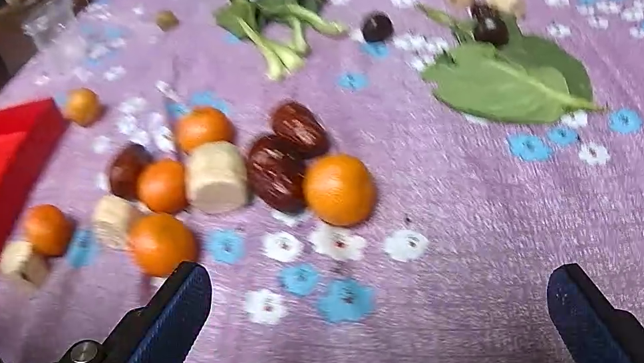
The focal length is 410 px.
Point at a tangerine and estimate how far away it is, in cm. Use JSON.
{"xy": [338, 184], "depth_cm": 19.4}
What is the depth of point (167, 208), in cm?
21.5
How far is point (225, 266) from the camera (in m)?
0.197
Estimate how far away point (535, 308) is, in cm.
16.5
